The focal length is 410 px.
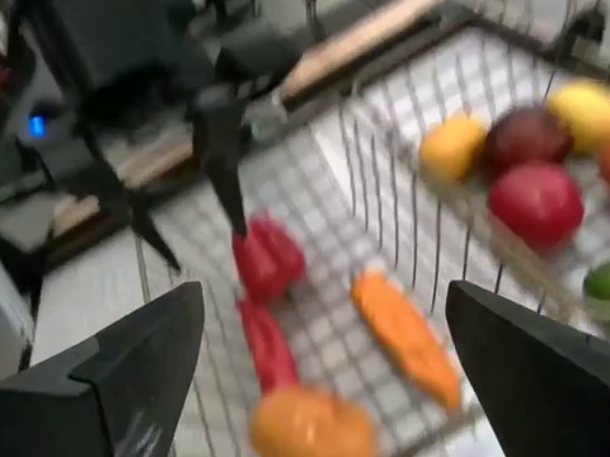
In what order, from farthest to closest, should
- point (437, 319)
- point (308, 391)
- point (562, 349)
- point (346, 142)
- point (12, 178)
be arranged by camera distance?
point (346, 142) > point (437, 319) > point (308, 391) > point (12, 178) > point (562, 349)

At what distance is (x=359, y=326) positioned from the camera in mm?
376

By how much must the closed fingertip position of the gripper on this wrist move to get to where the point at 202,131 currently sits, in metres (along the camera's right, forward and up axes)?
(-0.065, 0.130, 0.076)

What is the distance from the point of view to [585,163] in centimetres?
39.3

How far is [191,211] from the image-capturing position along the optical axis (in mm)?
582

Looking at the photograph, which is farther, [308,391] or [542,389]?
[308,391]

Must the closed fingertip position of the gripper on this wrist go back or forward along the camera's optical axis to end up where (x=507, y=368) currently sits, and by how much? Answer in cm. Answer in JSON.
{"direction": "back", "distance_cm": 2.7}

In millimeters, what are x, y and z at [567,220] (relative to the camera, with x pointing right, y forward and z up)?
(198, 319, 6)

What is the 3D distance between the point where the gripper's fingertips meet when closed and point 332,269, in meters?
0.319

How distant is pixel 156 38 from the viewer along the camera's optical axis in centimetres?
18.3

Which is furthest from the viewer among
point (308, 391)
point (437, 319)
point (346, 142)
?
point (346, 142)

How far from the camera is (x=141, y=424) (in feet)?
0.230

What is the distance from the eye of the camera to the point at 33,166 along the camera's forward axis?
0.199 m

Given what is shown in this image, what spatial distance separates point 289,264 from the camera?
38.5 centimetres

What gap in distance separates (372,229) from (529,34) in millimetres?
344

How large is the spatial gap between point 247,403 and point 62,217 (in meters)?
0.491

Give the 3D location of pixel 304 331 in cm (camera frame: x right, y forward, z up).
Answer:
(-0.1, 39.2, -9.9)

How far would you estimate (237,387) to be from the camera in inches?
15.12

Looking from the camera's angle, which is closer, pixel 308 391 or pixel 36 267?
pixel 308 391

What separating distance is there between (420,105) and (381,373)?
34.8 centimetres

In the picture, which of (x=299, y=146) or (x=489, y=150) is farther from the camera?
(x=299, y=146)

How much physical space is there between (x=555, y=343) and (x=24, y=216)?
0.764 metres

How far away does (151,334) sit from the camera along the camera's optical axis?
7.3 cm

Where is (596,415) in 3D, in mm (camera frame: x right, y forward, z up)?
(43, 63, -28)

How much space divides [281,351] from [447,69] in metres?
0.437

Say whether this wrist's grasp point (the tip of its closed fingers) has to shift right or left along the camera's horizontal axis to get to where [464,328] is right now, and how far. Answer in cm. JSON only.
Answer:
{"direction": "right", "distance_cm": 3.2}

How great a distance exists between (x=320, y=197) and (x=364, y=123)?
130mm
